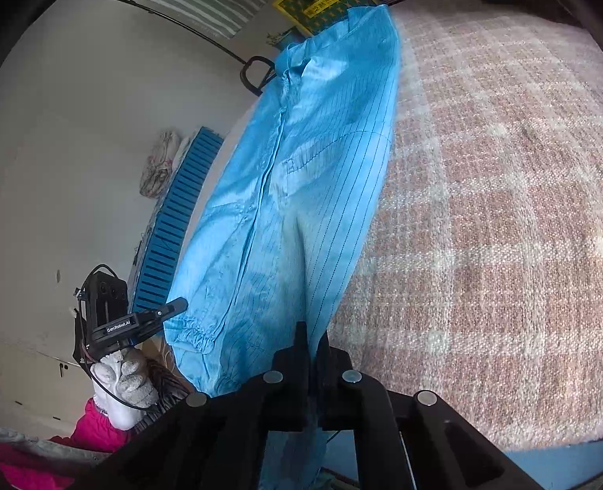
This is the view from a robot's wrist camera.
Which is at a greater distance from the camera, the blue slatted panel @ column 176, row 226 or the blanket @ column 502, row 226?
blue slatted panel
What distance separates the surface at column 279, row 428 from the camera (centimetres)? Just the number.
6.1
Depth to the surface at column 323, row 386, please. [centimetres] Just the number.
7.1
